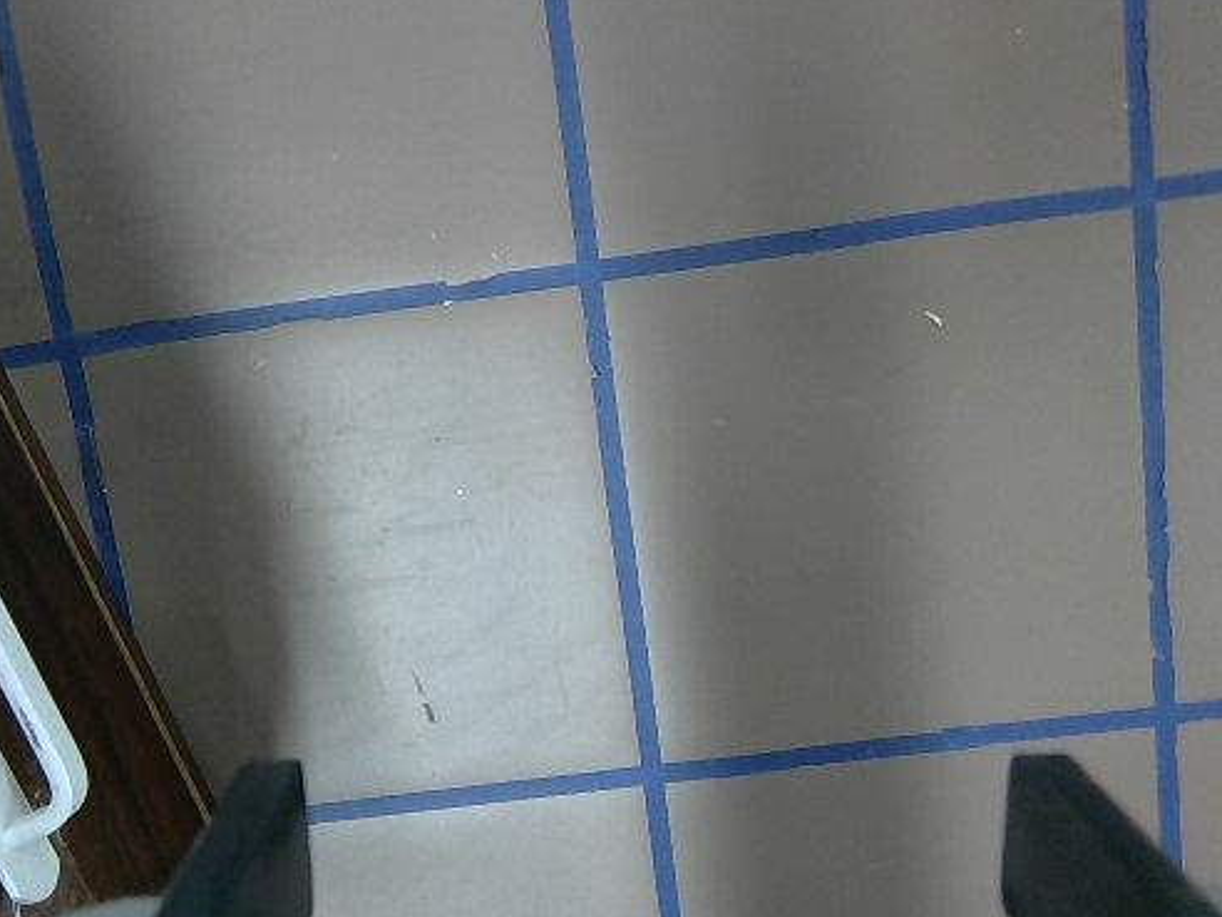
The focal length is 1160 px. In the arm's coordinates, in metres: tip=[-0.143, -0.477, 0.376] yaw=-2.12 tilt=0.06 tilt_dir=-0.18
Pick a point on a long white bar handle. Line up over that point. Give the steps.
Long white bar handle: at (13, 831)
Spot straight below the gripper: (634, 462)
Gap right in the picture ≈ -0.205 m
Gap up in the picture ≈ -0.098 m
Picture right, in the arm's axes = (cos(yaw), sin(yaw)) = (cos(-2.12), sin(-2.12)) = (-0.522, -0.853)
Picture up, in the arm's axes = (-sin(yaw), cos(yaw)) = (0.853, -0.522)
Move = gap right · picture right + gap up · picture up = -0.205 · (-0.522, -0.853) + (-0.098) · (0.853, -0.522) = (0.023, 0.226) m
New position = tip + move = (-0.143, -0.477) + (0.023, 0.226) = (-0.120, -0.251) m
Distance to move = √(0.023² + 0.226²) = 0.227 m
Lined up before moving (within 0.02 m)? 0.227 ≥ 0.02, so no
